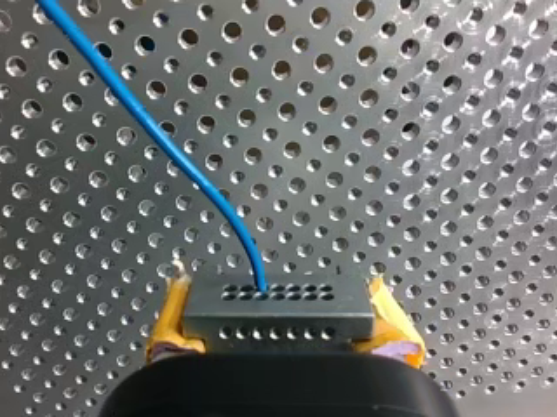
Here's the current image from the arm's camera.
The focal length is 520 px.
Length of the straight line joining pixel (425, 296) and pixel (373, 178)?
a. 8.6 centimeters b. 4.5 centimeters
-> a
Depth to pixel (524, 207), please.
a. 29.2 centimeters b. 49.6 centimeters
-> a
the depth at pixel (301, 186)?
a. 43.9 centimeters b. 28.0 centimeters
-> b
Compute the norm of the vector from pixel (552, 165) to pixel (455, 330).
a. 1.7 centimeters b. 6.1 centimeters c. 3.2 centimeters d. 11.5 centimeters
-> d
how far is it pixel (301, 186) to pixel (524, 207)
a. 3.7 centimeters b. 6.8 centimeters c. 12.4 centimeters d. 2.0 centimeters
-> c
the camera and pixel (552, 165) less than 18 centimeters apart?
a. No b. Yes
-> a
